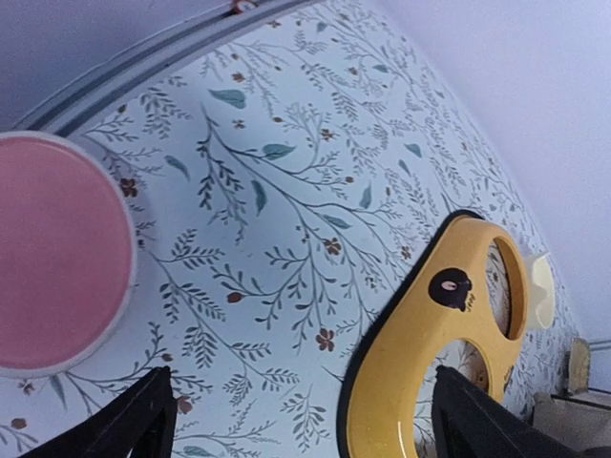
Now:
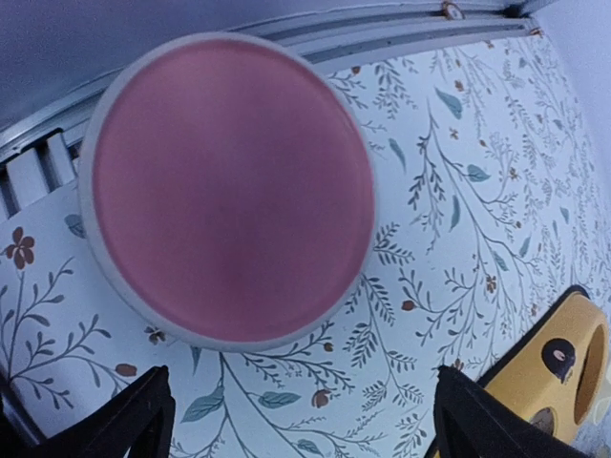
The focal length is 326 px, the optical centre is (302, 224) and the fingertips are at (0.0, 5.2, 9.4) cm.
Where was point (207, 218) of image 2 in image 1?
out of view
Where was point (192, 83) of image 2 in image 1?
out of view
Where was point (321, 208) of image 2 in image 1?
[78, 246]
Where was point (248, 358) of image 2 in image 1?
[101, 386]
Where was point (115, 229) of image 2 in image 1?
out of view
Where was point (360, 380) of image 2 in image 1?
[214, 378]
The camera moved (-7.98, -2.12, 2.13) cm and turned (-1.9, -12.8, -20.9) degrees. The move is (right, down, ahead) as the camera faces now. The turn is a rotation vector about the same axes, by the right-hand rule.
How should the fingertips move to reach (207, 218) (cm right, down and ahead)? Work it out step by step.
Same point in image 1: out of view, so can't triangulate
Depth by eye ≈ 11.0 cm
Right of the camera = (x - centre x) × depth / focal length = (207 - 302) × 11.0 / 326 = -3.2 cm
Down from the camera = (y - centre y) × depth / focal length = (218 - 224) × 11.0 / 326 = -0.2 cm
Offset = (right, down, depth) - fingertips = (-3.2, -0.2, 11.0) - (0.0, 5.2, 9.4) = (-3.2, -5.4, 1.6) cm
Between the fingers? no
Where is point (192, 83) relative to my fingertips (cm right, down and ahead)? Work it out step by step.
Same point in image 1: out of view, so can't triangulate
Depth by eye ≈ 10.8 cm
Right of the camera ≈ -4.1 cm
Down from the camera ≈ -5.2 cm
Offset = (right, down, depth) - fingertips = (-4.1, -5.2, 10.8) - (0.0, 5.2, 9.4) = (-4.1, -10.4, 1.4) cm
Between the fingers? no
